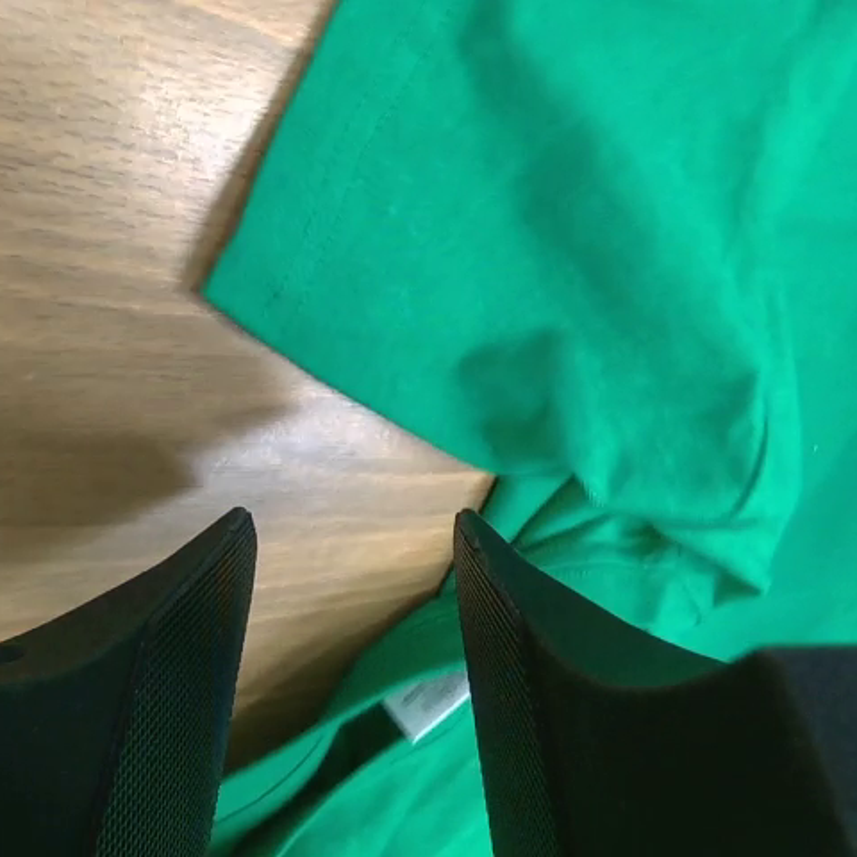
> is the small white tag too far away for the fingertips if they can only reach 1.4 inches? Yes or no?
Yes.
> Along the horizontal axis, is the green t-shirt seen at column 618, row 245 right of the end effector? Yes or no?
Yes.
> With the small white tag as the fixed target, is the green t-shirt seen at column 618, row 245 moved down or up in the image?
Down.
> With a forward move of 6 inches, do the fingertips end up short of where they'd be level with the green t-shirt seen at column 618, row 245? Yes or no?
No.
